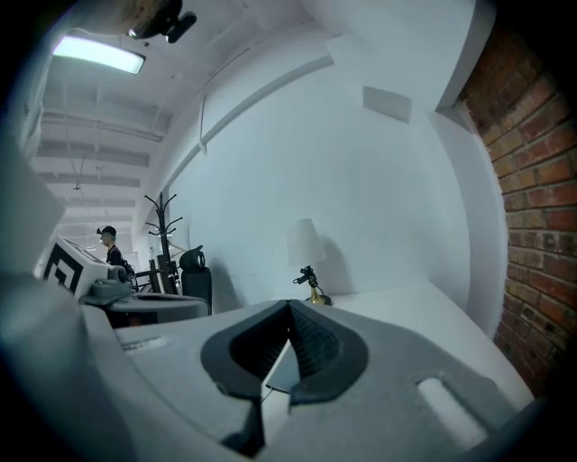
The spot at <337, 146> and the spot at <390, 173>: which is further from the camera?
The spot at <337, 146>
How much is the distance from the spot at <319, 115> to the spot at <398, 265>?
~87.9 cm
Is the spot at <303, 114> less than 50 cm out from the lens?
No
what depth is the spot at <319, 115> at
~62.8 cm
